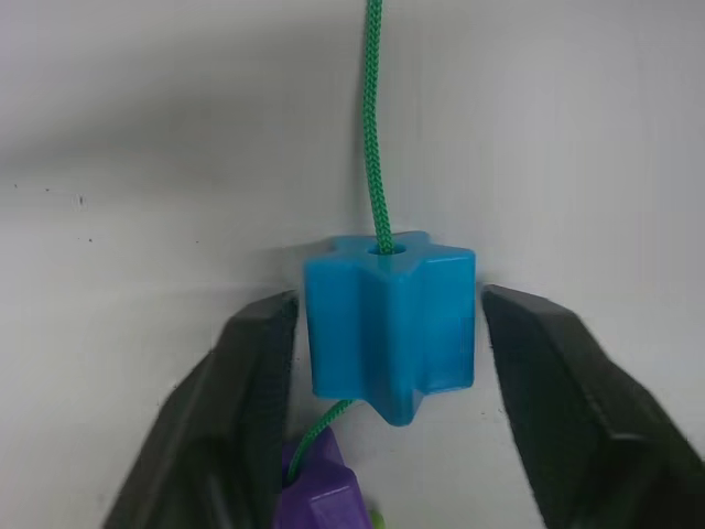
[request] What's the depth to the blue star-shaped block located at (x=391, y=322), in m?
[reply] 0.078 metres
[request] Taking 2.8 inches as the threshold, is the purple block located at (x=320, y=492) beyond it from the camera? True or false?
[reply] true
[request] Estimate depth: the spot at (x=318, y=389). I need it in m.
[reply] 0.092 metres
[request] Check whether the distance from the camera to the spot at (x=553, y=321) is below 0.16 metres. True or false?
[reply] true
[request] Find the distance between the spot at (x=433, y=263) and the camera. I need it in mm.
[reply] 86 millimetres
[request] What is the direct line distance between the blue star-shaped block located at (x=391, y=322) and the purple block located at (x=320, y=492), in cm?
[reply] 4.4 centimetres
